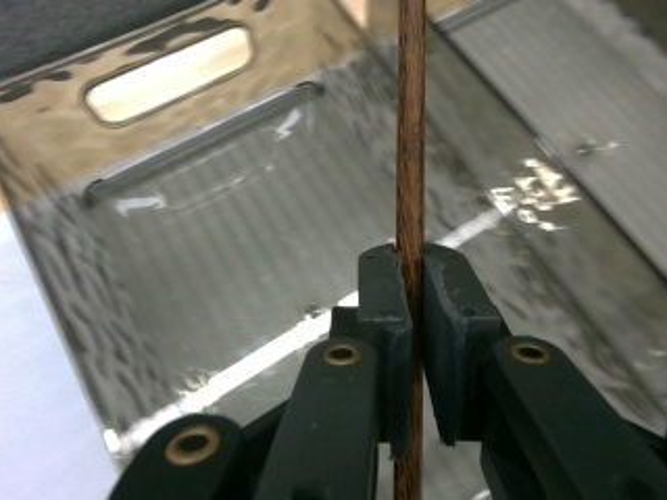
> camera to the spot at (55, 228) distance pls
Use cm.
20.0 cm.
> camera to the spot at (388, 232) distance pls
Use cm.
24.4 cm.
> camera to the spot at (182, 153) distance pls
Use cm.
26.8 cm.
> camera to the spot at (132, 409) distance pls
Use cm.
17.0 cm.
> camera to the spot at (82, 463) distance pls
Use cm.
21.2 cm.
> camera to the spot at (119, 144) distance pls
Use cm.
25.1 cm.
